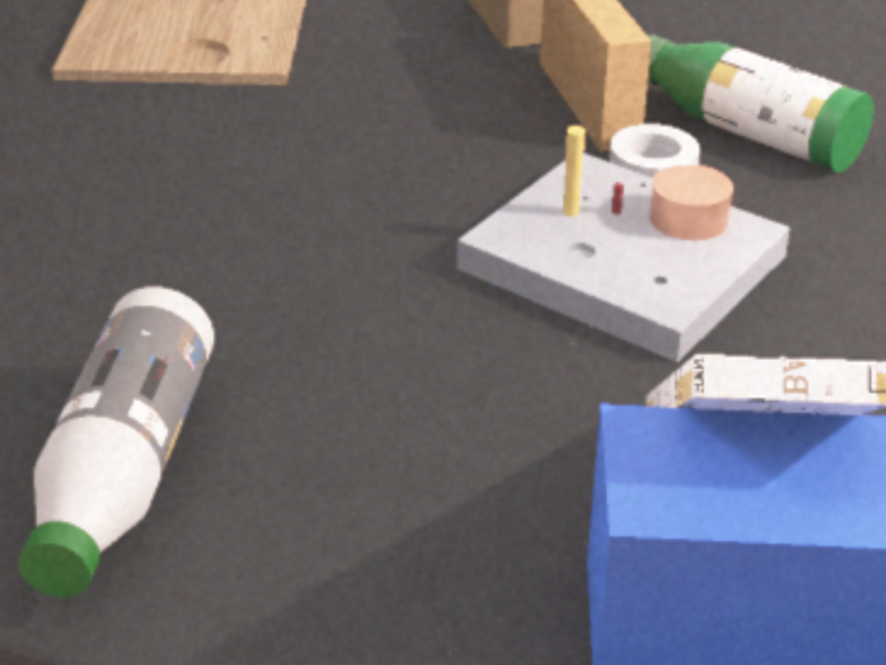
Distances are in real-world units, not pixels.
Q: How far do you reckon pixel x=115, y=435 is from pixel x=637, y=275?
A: About 29.8 cm
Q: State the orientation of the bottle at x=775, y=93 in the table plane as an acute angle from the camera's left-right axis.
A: About 41 deg
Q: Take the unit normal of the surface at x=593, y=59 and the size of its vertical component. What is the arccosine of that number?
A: About 90 deg
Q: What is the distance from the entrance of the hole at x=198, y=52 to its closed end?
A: About 0.7 cm
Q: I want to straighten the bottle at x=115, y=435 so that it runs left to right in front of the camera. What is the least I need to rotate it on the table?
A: About 83 deg
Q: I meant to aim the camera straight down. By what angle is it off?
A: About 53 deg
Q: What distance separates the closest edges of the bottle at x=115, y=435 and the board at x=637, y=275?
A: About 15.6 cm
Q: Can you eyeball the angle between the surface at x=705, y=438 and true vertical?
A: About 90 deg
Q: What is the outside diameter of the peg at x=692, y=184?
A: About 4.3 cm
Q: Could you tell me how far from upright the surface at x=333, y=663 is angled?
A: About 90 deg
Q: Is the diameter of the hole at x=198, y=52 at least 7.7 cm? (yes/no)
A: No
